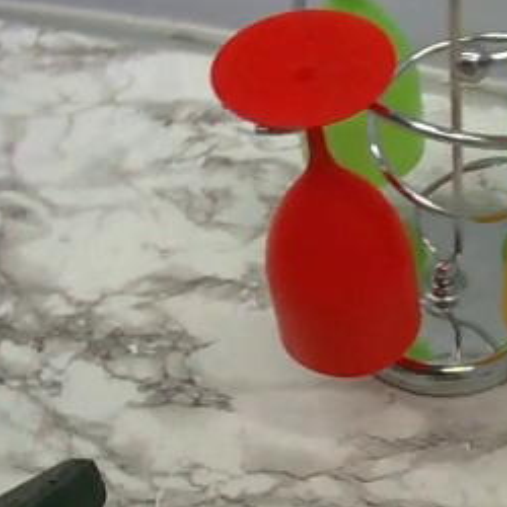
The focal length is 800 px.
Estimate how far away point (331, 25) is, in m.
0.332
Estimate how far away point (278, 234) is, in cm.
39.3
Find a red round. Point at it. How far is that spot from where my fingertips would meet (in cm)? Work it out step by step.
Where the fingertips would meet: at (334, 471), depth ≈ 14.9 cm
Red round: at (301, 69), depth ≈ 32.1 cm
Forward = object depth - fingertip depth = 32.1 - 14.9 = 17.2 cm
Right of the fingertips ≈ -2.1 cm
Down from the fingertips ≈ -14.0 cm
Total distance = √(forward² + right² + down²) = √(17.2² + (-2.1)² + (-14.0)²) = 22.3 cm
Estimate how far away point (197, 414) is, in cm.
51.9
